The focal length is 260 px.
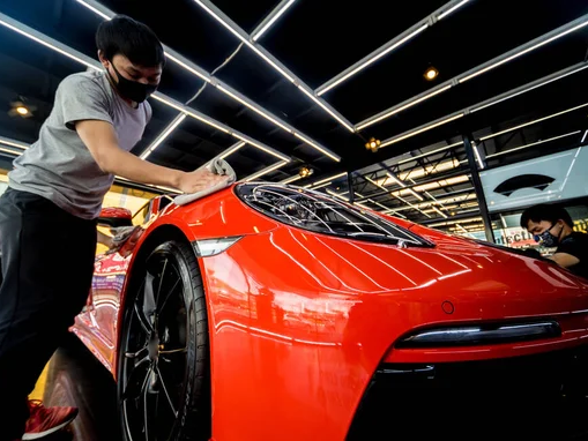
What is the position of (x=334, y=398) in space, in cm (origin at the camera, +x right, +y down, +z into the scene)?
(8, 33, 48)

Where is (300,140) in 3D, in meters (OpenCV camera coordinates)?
(0.19, -2.09, 6.79)

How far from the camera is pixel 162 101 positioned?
470cm

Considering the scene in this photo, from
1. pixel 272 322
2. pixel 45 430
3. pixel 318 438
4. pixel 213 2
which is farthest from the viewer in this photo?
pixel 213 2

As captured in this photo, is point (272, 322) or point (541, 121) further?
point (541, 121)

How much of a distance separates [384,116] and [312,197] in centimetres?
520

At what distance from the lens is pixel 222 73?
4505 mm

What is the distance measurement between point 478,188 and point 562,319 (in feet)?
19.4

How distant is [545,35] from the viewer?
3.76m

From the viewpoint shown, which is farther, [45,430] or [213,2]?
[213,2]

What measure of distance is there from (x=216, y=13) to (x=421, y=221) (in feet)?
46.4

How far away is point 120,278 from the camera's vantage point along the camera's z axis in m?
1.31

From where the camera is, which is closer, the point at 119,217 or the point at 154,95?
the point at 119,217

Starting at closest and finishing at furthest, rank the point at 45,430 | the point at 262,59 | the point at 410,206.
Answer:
the point at 45,430
the point at 262,59
the point at 410,206

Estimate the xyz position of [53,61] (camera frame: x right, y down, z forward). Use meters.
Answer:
(-3.88, -2.57, 4.28)

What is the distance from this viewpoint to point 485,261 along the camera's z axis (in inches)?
27.7

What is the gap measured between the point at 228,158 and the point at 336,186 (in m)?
4.32

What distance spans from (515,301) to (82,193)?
59.5 inches

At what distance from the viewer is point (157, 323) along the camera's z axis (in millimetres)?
1062

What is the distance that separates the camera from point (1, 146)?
6.05 meters

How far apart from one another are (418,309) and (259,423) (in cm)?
43

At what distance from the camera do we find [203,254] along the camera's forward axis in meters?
0.82

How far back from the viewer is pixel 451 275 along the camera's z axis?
1.93 feet
